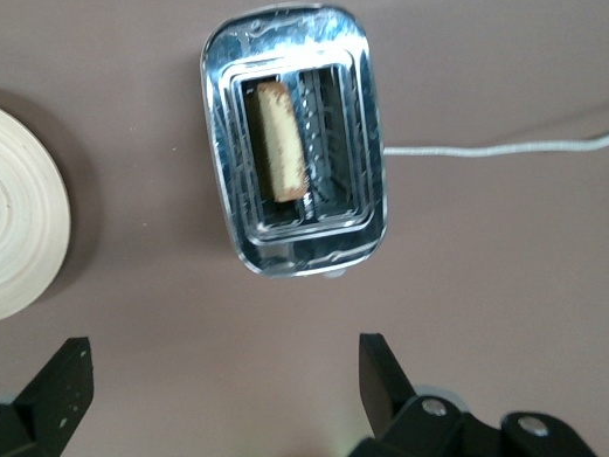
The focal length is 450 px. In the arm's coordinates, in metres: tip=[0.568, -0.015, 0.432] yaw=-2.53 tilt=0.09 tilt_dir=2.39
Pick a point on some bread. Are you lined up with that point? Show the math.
Bread: pixel (279, 139)
Where the gripper would land: (236, 187)
Gap right in the image: about 0.036 m
Gap up in the image: about 0.048 m
Image right, in the arm's axes = (cos(yaw), sin(yaw)) = (cos(-2.53), sin(-2.53)) = (-0.819, -0.574)
Image up, in the arm's axes = (-sin(yaw), cos(yaw)) = (0.574, -0.819)
Move = gap right * image right + gap up * image up = 0.036 * (-0.819, -0.574) + 0.048 * (0.574, -0.819) = (-0.002, -0.060) m
Target = tip + move = (0.568, -0.015) + (-0.002, -0.060) = (0.566, -0.075) m
Distance to move = sqrt((-0.002)^2 + (-0.060)^2) = 0.060 m
Lined up (within 0.02 m)? 0.060 >= 0.02, so no
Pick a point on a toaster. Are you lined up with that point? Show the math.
Toaster: pixel (347, 94)
Where the gripper would land: (236, 187)
Gap right in the image: about 0.101 m
Gap up in the image: about 0.083 m
Image right, in the arm's axes = (cos(yaw), sin(yaw)) = (cos(-2.53), sin(-2.53)) = (-0.819, -0.574)
Image up, in the arm's axes = (-sin(yaw), cos(yaw)) = (0.574, -0.819)
Move = gap right * image right + gap up * image up = 0.101 * (-0.819, -0.574) + 0.083 * (0.574, -0.819) = (-0.035, -0.126) m
Target = tip + move = (0.568, -0.015) + (-0.035, -0.126) = (0.533, -0.141) m
Distance to move = sqrt((-0.035)^2 + (-0.126)^2) = 0.131 m
Lined up (within 0.02 m)? 0.131 >= 0.02, so no
